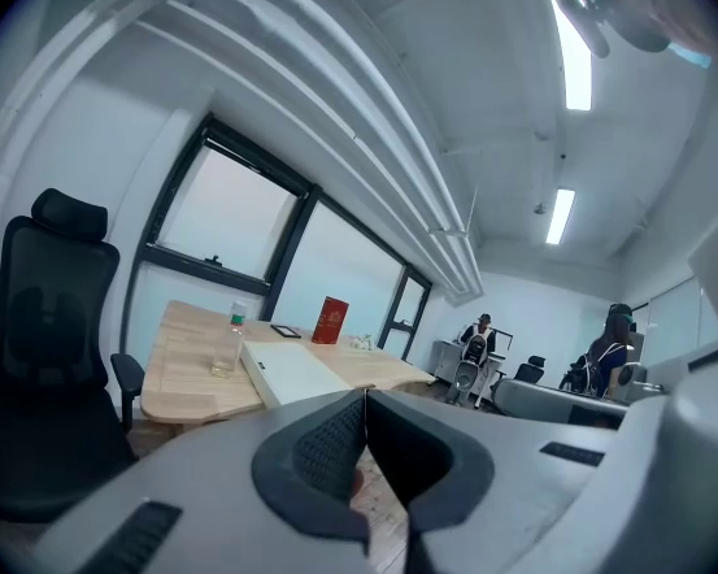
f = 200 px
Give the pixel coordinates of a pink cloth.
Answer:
I can't tell, because I don't see any pink cloth.
